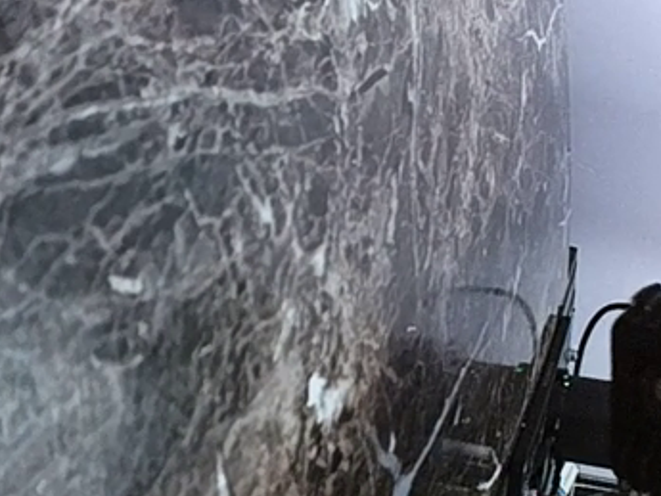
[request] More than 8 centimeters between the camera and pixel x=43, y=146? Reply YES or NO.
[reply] NO
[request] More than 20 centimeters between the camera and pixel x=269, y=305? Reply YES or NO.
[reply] NO
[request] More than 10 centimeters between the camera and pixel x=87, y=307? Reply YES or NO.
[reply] NO
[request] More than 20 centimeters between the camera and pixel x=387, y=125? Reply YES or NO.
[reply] NO
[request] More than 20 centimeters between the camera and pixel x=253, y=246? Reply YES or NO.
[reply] NO
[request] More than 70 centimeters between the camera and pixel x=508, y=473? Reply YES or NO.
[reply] NO
